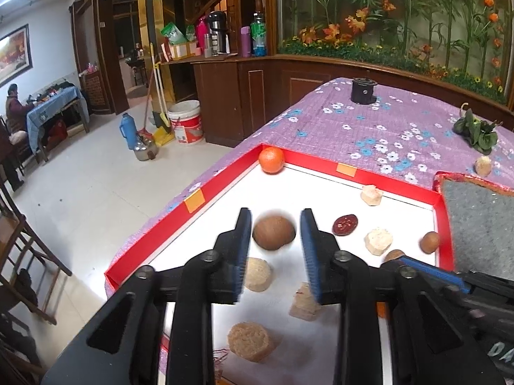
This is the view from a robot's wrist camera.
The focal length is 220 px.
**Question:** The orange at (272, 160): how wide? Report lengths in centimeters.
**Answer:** Approximately 3.4 centimeters.

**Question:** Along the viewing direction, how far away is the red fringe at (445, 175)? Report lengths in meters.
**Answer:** Roughly 0.264 meters from the viewpoint.

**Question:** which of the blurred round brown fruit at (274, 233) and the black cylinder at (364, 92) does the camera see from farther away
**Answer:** The black cylinder is deeper.

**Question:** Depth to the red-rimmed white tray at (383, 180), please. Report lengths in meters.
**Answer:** Depth: 0.247 meters.

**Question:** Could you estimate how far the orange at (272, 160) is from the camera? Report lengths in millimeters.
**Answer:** About 279 millimeters from the camera.

